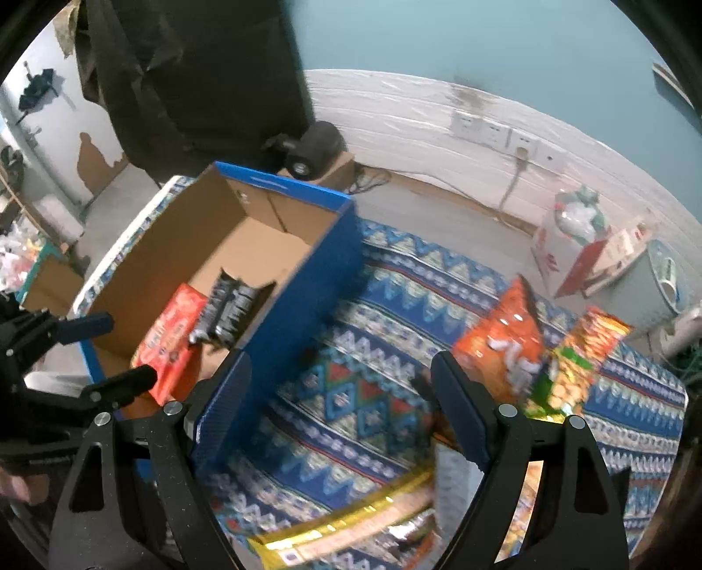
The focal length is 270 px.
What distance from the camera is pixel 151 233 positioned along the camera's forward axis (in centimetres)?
28.2

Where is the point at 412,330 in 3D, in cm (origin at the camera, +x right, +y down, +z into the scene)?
(7.6, 4.9, 27.4)

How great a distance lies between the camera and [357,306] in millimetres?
291

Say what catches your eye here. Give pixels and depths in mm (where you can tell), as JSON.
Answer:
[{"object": "yellow pack", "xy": [342, 526]}, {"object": "patterned cloth", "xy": [395, 307], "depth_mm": 283}, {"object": "green-and-orange bag", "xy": [575, 364]}, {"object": "orange-red snack bag", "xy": [171, 340], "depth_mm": 281}, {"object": "white carton", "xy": [570, 245], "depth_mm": 454}, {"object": "orange bag", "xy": [504, 346], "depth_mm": 197}]

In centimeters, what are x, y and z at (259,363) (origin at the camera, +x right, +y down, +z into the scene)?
(-6.5, 6.5, 20.9)

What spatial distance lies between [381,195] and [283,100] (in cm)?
47.6

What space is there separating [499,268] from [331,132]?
0.711m

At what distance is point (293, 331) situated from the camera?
23.8 centimetres

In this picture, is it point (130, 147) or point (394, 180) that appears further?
point (394, 180)

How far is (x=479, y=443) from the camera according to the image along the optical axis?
61 mm

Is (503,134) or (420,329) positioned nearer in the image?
(420,329)

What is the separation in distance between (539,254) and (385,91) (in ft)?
2.177

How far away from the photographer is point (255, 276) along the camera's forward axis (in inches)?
13.68

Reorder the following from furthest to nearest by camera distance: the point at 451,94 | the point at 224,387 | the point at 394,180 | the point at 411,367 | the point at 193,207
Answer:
the point at 394,180 > the point at 451,94 > the point at 193,207 > the point at 411,367 > the point at 224,387

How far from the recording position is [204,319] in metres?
0.270

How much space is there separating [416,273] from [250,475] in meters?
0.282

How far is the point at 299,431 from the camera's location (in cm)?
23.0

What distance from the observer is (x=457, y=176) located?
0.772 meters
